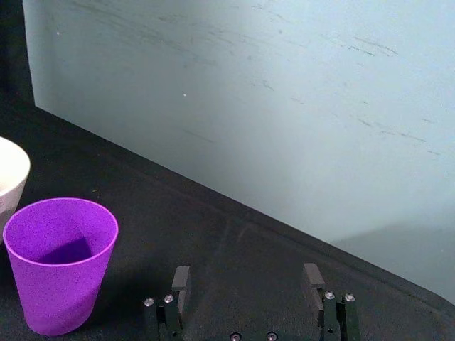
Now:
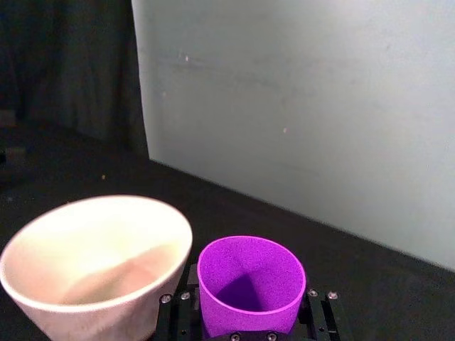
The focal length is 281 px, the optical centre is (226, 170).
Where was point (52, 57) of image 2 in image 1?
out of view
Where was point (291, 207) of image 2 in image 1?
[184, 171]
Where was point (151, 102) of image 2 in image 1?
[41, 40]
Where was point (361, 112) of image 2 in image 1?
[253, 88]
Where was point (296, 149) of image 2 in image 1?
[194, 116]
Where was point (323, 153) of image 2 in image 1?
[217, 123]
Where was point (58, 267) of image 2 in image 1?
out of view
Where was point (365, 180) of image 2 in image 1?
[251, 152]
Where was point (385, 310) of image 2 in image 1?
[222, 254]
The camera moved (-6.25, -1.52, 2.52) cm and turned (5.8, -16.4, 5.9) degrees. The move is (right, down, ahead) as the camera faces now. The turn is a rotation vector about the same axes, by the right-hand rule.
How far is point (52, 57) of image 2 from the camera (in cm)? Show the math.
In image 1: out of view, so can't triangulate
Depth by eye ≈ 76.5 cm
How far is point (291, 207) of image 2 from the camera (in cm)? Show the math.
In image 1: (184, 171)
Lens distortion: small
Corrected for the turn = (184, 171) rotated by (-5.8, 16.4, -5.9) degrees = (267, 200)
Shift in x = 267 - 291 = -24 px
Pixels from centre = 267 - 226 = 41 px
Depth = (focal length * move right - pixels from centre * move ahead) / shift = (281 * (-6.25) - 41 * 2.52) / (-24) = (-1756.25 - 103.32) / (-24) = -1859.57 / (-24) = 77.5 cm
